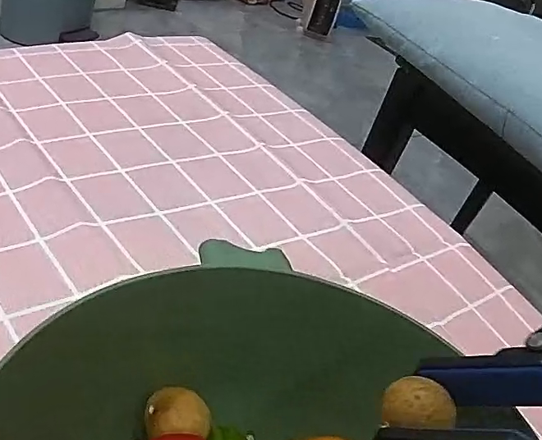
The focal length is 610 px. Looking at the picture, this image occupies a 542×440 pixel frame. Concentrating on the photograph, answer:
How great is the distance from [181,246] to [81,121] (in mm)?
146

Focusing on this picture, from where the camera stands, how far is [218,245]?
221 millimetres

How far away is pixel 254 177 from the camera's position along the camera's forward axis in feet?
1.398

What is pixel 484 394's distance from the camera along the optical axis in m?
0.188

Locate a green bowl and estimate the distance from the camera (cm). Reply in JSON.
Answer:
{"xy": [94, 360], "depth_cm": 18.8}

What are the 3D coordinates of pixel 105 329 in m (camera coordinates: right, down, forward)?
(-0.053, 0.035, 0.188)

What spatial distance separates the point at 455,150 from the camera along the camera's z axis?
0.665 m

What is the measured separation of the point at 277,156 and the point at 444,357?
0.868 feet

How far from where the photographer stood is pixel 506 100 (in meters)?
0.544

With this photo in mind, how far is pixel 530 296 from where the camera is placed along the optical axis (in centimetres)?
124.9

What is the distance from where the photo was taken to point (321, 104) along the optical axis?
1.692 metres

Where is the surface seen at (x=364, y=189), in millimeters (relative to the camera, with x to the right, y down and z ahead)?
(71, -24, 463)

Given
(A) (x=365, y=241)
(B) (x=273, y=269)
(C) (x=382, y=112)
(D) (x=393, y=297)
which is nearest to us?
(B) (x=273, y=269)

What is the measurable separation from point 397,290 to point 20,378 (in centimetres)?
26.3

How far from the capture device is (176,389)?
0.706 ft

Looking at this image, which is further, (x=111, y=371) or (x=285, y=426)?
(x=285, y=426)

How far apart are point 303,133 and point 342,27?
1.917m

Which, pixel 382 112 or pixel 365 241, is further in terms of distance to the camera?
pixel 382 112
